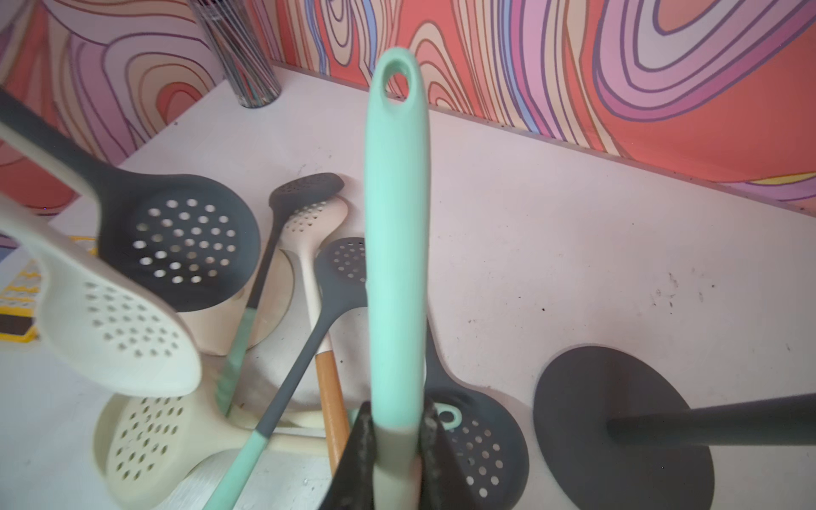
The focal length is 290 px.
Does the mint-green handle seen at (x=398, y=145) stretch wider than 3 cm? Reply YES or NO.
NO
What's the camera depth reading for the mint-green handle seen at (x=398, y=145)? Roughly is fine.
roughly 6 cm
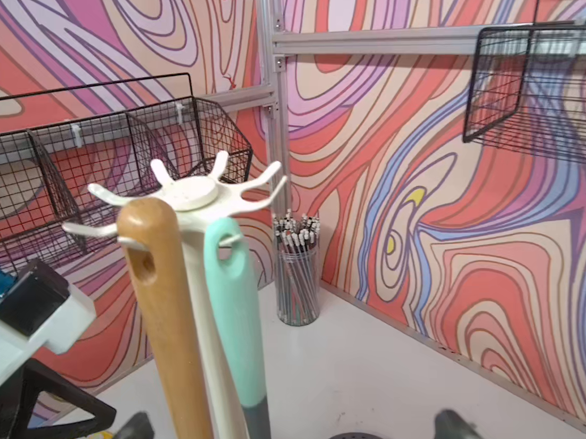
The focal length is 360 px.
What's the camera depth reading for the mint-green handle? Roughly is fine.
roughly 14 cm
